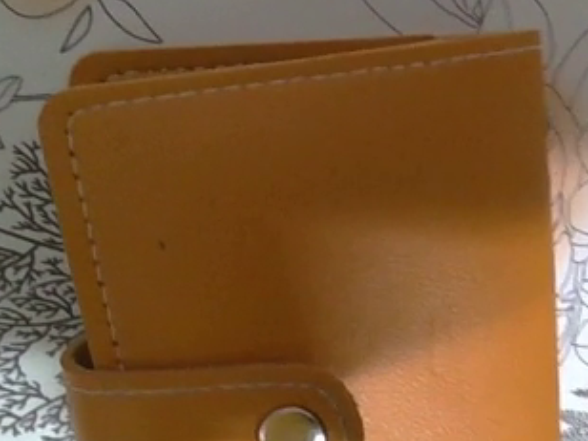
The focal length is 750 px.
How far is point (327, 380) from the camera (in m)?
0.11
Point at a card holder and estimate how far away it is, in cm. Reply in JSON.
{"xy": [306, 224], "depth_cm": 10.4}
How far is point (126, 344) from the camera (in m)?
0.10
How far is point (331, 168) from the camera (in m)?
0.10
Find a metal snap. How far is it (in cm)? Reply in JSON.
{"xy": [293, 438], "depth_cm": 10.6}
